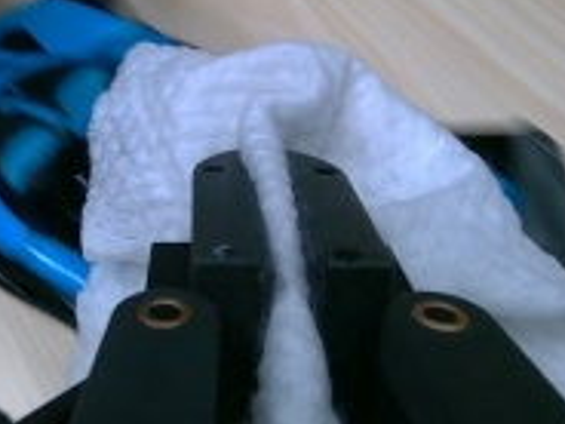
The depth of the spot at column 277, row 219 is 3.7 inches.
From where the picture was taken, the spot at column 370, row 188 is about 4.8 inches away.
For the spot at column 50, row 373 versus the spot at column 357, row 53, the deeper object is the spot at column 357, row 53.
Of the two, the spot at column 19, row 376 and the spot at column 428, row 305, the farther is the spot at column 19, row 376.
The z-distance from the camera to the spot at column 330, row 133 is 5.0 inches.
